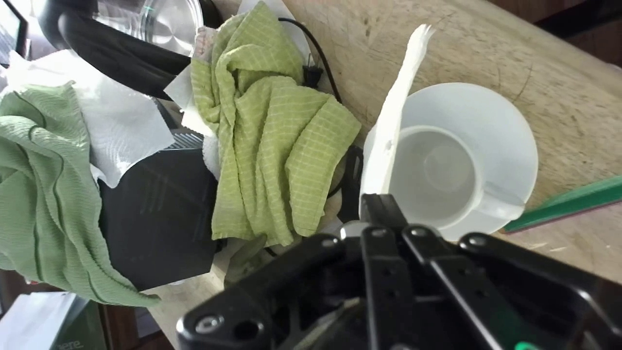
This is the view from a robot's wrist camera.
The black appliance @ (160, 214) lies at roughly 46.9 cm from the camera.
Of the pair the yellow-green cloth @ (282, 155) and the cup @ (432, 180), the one farther out is the yellow-green cloth.
The distance from the camera to the spot at pixel (433, 179) is 39.4 cm.
